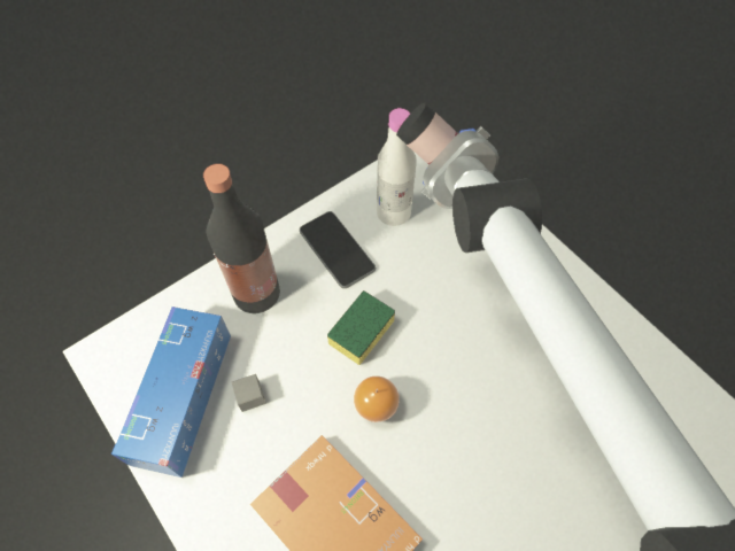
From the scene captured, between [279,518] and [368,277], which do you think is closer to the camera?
[279,518]

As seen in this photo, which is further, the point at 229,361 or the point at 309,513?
the point at 229,361

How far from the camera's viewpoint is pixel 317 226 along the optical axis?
1042 millimetres

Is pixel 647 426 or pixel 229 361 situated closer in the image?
pixel 647 426

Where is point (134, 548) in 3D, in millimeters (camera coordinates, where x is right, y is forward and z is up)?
(-567, 1501, -665)

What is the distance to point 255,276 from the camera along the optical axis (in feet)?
2.872

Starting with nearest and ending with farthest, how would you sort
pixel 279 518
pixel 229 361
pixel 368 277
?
pixel 279 518 → pixel 229 361 → pixel 368 277

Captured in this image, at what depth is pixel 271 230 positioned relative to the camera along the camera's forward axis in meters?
1.048

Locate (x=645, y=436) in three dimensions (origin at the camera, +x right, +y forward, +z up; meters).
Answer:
(0.147, 0.326, -0.085)

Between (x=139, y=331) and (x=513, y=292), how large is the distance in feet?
2.279

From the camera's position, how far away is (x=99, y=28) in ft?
7.929

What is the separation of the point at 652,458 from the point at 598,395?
4.6 cm

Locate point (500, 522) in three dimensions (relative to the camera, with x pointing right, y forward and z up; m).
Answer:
(0.177, 0.821, -0.330)

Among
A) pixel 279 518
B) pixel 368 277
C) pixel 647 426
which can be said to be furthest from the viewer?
pixel 368 277

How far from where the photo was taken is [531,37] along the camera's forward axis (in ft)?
7.850

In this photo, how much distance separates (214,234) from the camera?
80.1 centimetres

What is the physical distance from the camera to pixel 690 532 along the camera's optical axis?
28.6 cm

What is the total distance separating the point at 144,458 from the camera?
78.9 centimetres

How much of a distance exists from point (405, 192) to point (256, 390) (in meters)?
0.382

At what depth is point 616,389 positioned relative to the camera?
349 millimetres

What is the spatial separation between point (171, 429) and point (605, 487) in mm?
591

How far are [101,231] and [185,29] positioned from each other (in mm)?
955

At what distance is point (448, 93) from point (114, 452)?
1.815 metres
